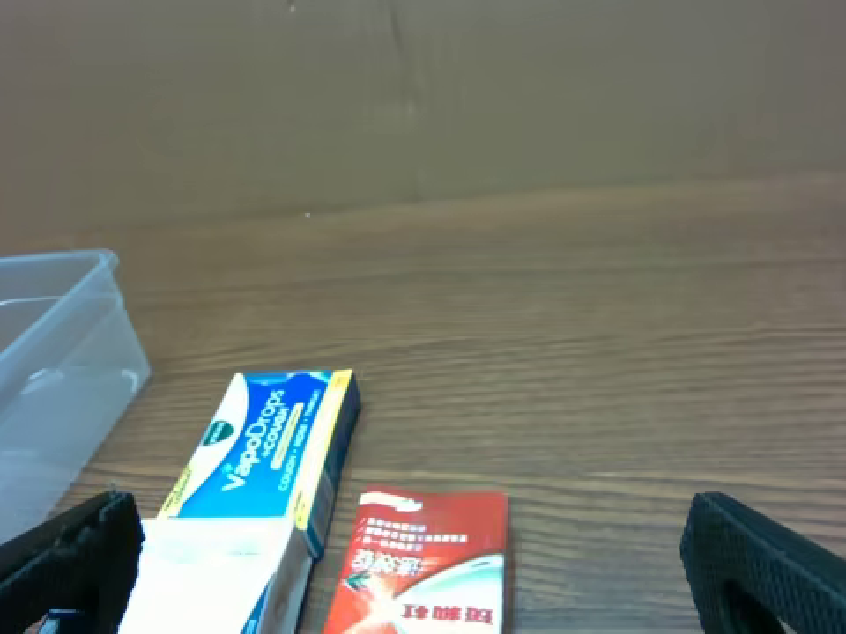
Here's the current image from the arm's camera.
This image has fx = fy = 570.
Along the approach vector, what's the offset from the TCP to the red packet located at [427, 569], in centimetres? Around 9.9 cm.
